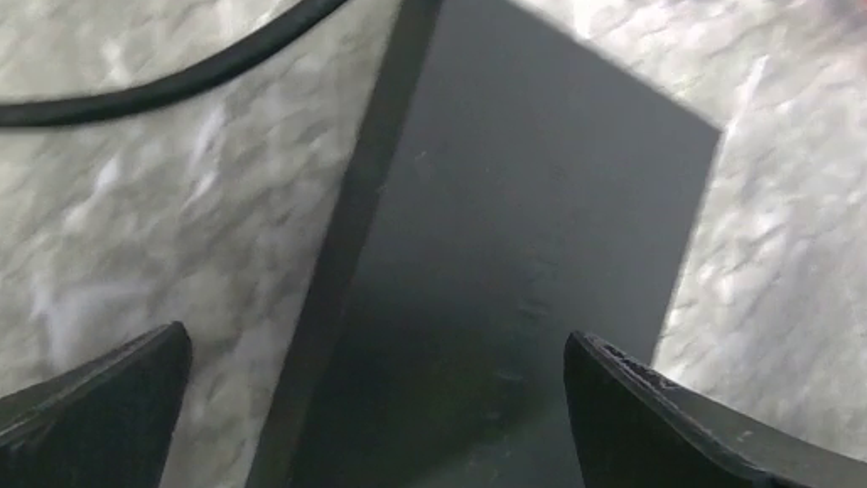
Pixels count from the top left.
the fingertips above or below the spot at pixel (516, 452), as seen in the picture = above
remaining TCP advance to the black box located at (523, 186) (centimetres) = 3.7
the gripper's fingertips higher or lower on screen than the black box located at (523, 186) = lower
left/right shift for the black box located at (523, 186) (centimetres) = 3.6 right
